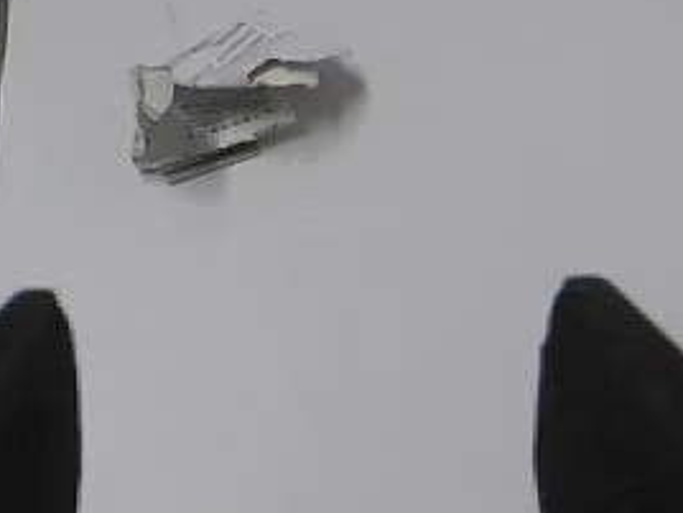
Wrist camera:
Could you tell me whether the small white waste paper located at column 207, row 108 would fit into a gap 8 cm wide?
yep
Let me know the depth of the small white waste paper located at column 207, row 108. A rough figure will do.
I'd say 41 cm.
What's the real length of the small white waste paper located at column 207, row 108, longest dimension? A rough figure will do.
Looks like 7 cm.
